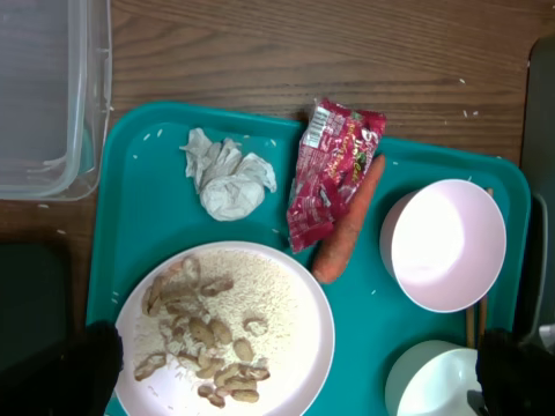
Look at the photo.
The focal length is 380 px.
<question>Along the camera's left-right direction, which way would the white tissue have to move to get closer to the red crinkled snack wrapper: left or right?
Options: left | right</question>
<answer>right</answer>
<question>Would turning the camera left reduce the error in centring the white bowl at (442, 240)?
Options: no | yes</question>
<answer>no</answer>
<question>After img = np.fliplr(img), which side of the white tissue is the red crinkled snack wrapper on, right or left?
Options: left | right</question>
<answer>left</answer>
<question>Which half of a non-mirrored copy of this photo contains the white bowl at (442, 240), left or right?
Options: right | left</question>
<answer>right</answer>
